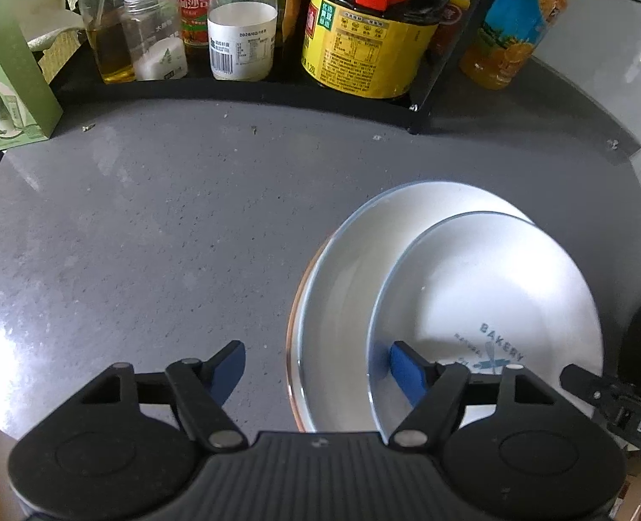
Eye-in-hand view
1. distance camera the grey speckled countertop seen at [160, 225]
19.4 cm, roughly.
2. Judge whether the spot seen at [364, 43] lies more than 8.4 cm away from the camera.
Yep.
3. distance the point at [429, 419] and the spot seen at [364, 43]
approx 22.2 cm
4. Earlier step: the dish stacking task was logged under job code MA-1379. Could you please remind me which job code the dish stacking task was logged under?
The job code was MA-1379.
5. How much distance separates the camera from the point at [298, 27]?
About 21.3 cm from the camera.
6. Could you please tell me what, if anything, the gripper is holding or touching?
Apparently the stacked dishes' near edge
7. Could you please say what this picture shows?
A black gripper with blue fingertips is positioned over round white dishes on a grey speckled counter, with containers on a dark rack behind them.
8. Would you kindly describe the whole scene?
Round white dishes with blue rims are stacked on a grey speckled counter, and the top one has the word "BAKERY" printed on it. A black gripper with blue fingertips reaches in from the bottom of the view. Along the top, a dark rack holds jars and a yellow container, with a green box to the left and a colourful package to the right.
